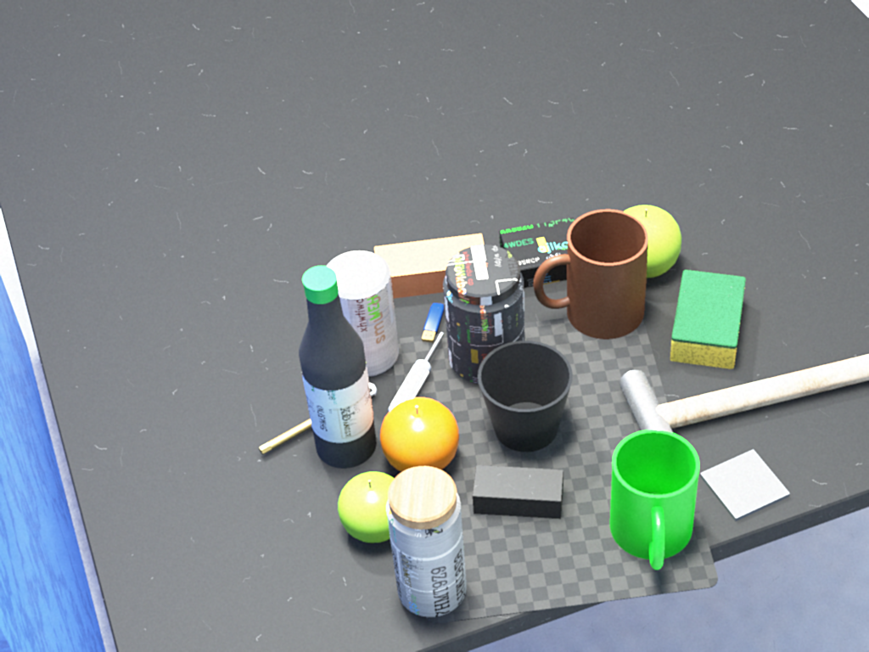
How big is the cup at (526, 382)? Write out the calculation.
True size ≈ 10.4 cm
Opposite edges: (513, 342), (547, 444)
Size in the image = sqrt((547 - 513)^2 + (444 - 342)^2) = 108 px
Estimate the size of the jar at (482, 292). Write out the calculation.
True size ≈ 10.9 cm
Opposite edges: (481, 244), (485, 355)
Size in the image = sqrt((485 - 481)^2 + (355 - 244)^2) = 111 px
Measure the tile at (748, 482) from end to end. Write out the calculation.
True size ≈ 5.9 cm
Opposite edges: (717, 497), (771, 472)
Size in the image = sqrt((771 - 717)^2 + (497 - 472)^2) = 60 px
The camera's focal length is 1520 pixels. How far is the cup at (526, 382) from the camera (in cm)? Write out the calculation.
Distance from the camera = focal length * true size / size in the image = 1520 * 10.4 / 108 = 146.4 cm
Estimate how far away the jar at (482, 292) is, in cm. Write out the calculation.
Distance from the camera = focal length * true size / size in the image = 1520 * 10.9 / 111 = 149.3 cm
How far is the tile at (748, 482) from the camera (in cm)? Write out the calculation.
Distance from the camera = focal length * true size / size in the image = 1520 * 5.9 / 60 = 149.5 cm
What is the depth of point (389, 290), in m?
1.486
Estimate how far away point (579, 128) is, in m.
1.799
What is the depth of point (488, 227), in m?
1.691
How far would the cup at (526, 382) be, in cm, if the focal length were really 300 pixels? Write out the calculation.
Distance from the camera = focal length * true size / size in the image = 300 * 10.4 / 108 = 28.9 cm
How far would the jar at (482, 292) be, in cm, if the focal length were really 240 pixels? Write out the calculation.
Distance from the camera = focal length * true size / size in the image = 240 * 10.9 / 111 = 23.6 cm
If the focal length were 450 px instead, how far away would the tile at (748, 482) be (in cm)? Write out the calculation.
Distance from the camera = focal length * true size / size in the image = 450 * 5.9 / 60 = 44.2 cm
